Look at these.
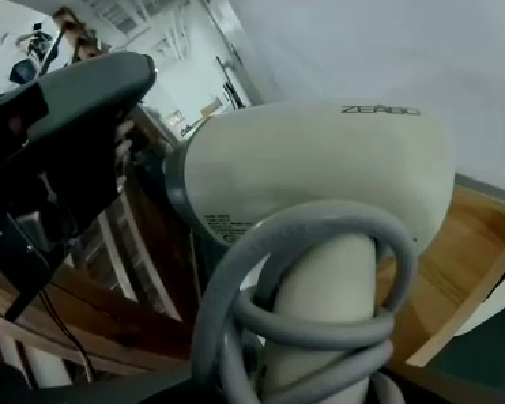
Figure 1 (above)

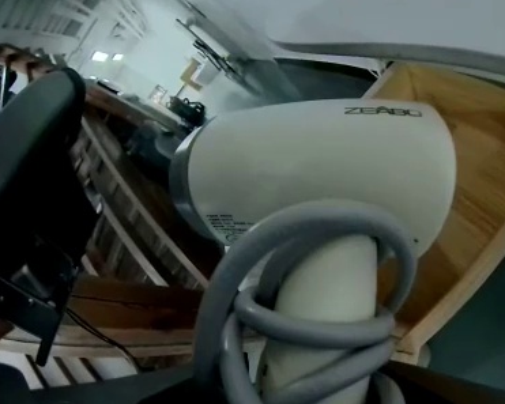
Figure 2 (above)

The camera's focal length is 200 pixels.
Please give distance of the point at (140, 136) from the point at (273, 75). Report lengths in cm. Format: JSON {"value_cm": 129.0}
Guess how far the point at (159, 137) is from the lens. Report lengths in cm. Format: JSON {"value_cm": 160.3}
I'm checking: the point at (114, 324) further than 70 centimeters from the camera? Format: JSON {"value": false}
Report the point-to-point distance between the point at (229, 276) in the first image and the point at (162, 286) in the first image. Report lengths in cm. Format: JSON {"value_cm": 97.2}
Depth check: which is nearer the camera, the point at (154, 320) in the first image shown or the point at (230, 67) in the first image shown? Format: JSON {"value": "point at (154, 320) in the first image shown"}
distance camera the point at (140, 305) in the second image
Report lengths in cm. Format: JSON {"value_cm": 46.5}
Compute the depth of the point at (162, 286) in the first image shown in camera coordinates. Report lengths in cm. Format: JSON {"value_cm": 87.6}
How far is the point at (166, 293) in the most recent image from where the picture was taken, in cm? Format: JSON {"value_cm": 54.9}
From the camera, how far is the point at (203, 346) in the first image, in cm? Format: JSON {"value_cm": 5.9}
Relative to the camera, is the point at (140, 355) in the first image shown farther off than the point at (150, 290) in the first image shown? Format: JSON {"value": false}
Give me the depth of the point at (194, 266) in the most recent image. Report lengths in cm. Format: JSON {"value_cm": 93.7}
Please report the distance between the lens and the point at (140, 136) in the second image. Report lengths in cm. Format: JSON {"value_cm": 149.4}
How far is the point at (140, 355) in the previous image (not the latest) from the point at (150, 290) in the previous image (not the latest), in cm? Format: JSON {"value_cm": 53.2}
